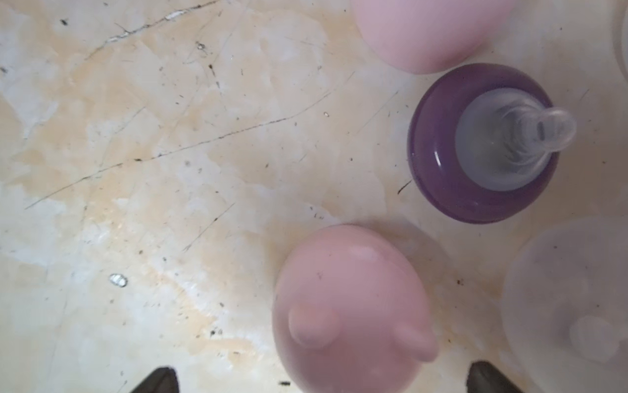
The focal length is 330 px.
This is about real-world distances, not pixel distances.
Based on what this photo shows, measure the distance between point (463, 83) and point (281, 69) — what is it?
0.266ft

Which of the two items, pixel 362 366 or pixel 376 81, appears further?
pixel 376 81

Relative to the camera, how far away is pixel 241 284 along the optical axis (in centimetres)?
15.8

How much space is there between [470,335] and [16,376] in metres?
0.217

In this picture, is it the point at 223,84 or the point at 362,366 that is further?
the point at 223,84

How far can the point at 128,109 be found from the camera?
15.4 cm

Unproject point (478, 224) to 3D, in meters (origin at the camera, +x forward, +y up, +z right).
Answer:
(0.154, -0.012, 0.077)

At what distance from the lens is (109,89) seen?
0.153 m

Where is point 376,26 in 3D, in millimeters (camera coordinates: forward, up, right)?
(142, 67, 27)

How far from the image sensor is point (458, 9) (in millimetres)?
124

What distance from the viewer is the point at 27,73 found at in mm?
151

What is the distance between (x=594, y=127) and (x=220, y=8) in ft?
0.627

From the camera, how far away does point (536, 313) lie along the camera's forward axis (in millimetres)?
166

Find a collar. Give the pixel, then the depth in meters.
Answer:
(482, 144), 0.138 meters

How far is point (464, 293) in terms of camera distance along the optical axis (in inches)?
6.47

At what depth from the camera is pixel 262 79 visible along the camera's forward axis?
15.6 centimetres

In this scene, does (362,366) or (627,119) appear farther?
(627,119)

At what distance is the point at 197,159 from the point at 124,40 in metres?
0.058
